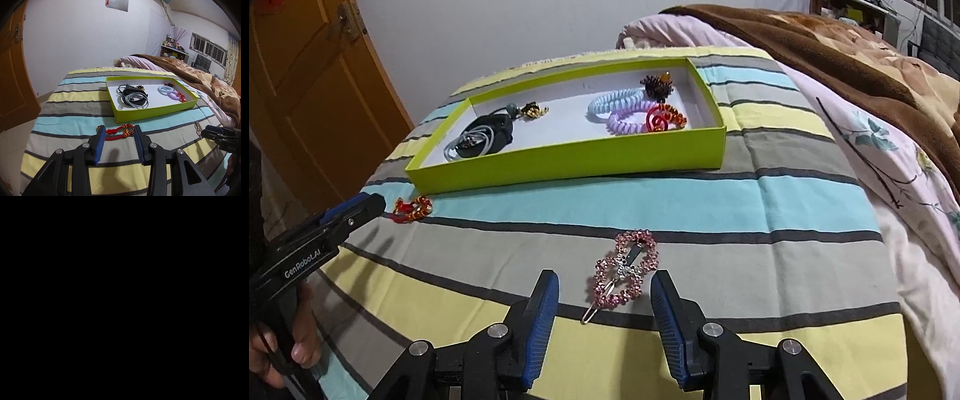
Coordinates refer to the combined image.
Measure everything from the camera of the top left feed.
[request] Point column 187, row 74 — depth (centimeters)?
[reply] 59.9
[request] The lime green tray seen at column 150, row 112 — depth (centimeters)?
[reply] 18.1
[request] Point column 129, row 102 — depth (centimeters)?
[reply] 20.1
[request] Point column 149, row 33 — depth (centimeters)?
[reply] 144.8
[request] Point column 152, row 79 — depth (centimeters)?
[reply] 31.5
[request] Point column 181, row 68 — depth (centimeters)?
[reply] 71.4
